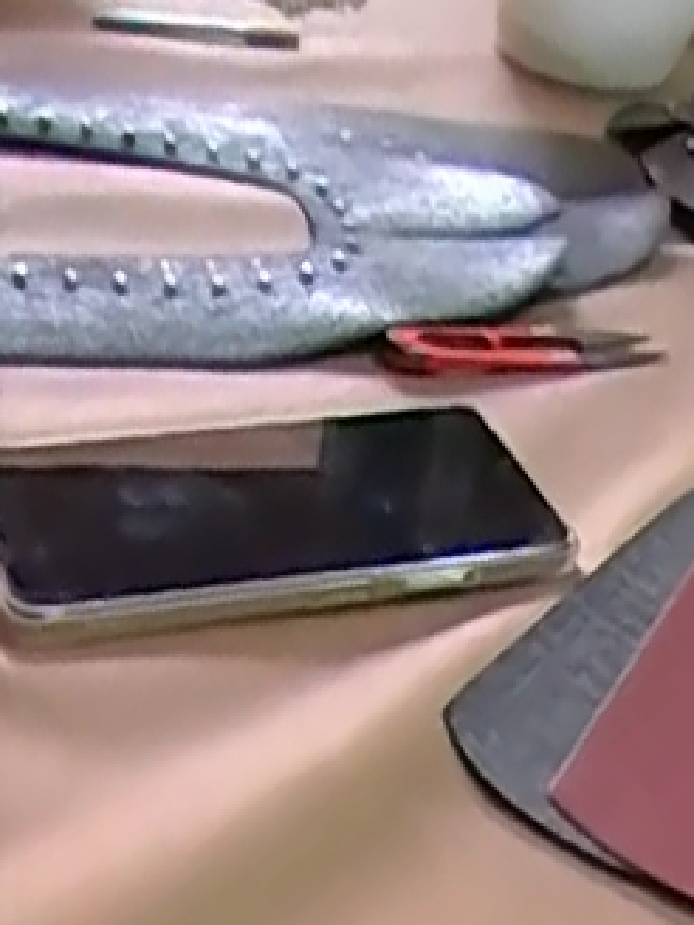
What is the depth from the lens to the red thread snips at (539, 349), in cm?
56.4
